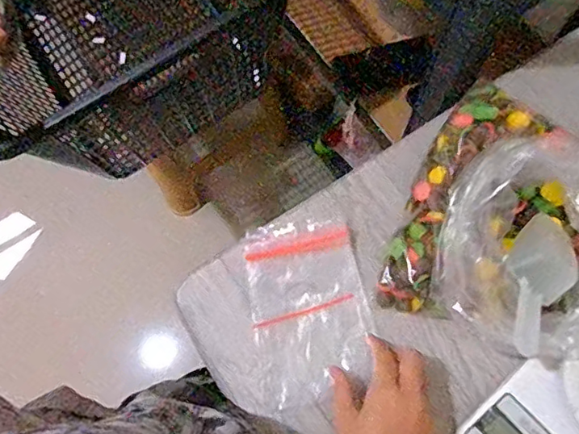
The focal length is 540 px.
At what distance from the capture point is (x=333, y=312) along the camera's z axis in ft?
1.631

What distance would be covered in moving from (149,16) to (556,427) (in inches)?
35.98

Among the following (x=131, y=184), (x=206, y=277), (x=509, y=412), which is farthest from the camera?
(x=131, y=184)

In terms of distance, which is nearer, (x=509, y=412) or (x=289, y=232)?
(x=509, y=412)

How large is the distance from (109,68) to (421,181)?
2.255ft

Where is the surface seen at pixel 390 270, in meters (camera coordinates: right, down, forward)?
(0.092, 0.049, 0.487)

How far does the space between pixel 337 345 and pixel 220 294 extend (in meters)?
0.119

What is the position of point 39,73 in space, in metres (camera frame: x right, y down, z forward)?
(-0.432, -0.247, 0.925)

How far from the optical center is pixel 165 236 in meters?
1.237

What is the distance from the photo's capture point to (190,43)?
1.022 meters

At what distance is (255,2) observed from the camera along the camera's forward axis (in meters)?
1.014

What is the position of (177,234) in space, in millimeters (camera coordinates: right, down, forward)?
(-261, 41, 1250)

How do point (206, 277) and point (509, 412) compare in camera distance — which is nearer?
point (509, 412)

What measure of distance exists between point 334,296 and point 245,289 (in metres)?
0.084

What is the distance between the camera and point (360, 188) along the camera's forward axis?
532 mm

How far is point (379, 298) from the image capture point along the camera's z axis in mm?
506

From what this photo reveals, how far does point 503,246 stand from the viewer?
430 millimetres

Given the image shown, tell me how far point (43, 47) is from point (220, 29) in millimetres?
321

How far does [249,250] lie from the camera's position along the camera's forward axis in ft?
1.679

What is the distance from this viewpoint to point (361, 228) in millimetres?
520

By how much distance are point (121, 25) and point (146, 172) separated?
329 mm

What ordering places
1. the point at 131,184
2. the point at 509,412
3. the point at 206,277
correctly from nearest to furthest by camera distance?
the point at 509,412
the point at 206,277
the point at 131,184

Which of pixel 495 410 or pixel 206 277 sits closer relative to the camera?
pixel 495 410
